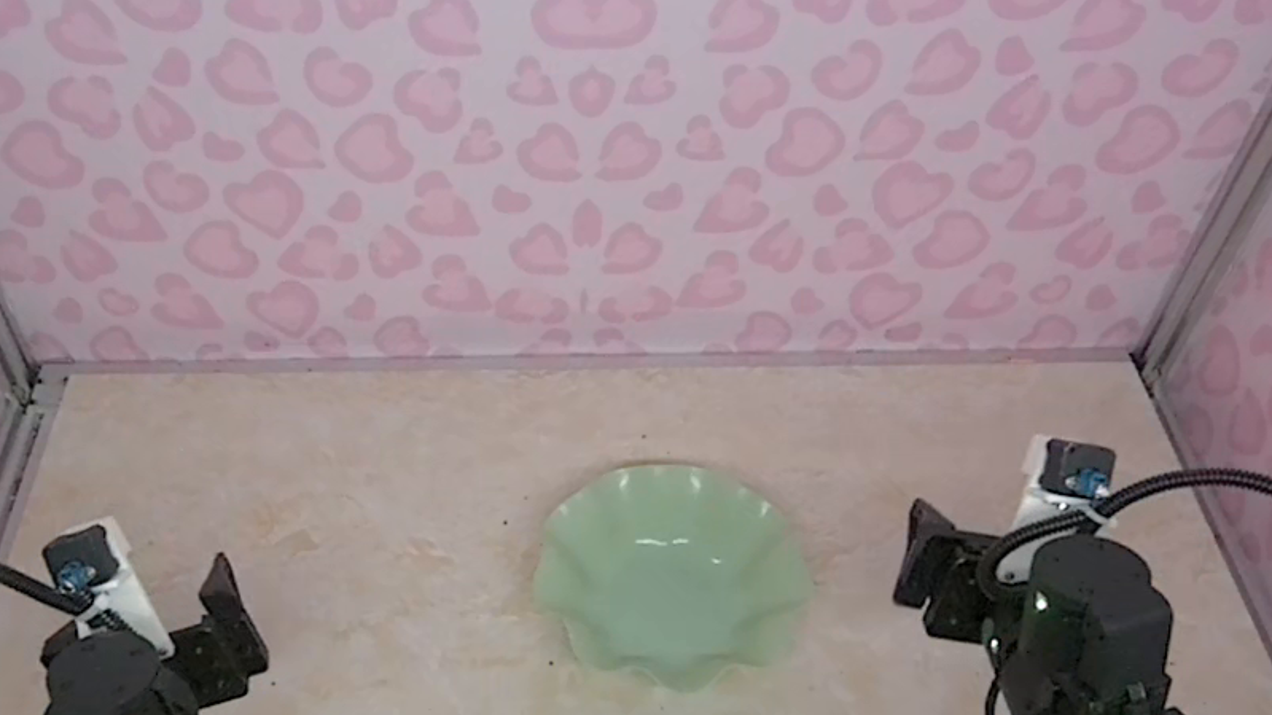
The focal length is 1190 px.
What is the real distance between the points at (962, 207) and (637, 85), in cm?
33.9
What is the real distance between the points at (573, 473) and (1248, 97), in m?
0.678
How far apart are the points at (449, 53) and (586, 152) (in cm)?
15.4
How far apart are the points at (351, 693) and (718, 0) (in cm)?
64.9
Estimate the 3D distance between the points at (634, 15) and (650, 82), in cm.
6.6
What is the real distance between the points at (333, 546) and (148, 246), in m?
0.350
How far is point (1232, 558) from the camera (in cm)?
112.9
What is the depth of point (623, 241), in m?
1.161
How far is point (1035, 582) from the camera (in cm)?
61.8
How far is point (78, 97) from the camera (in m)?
1.034
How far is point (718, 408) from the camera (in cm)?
119.7
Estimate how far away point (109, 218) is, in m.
1.133
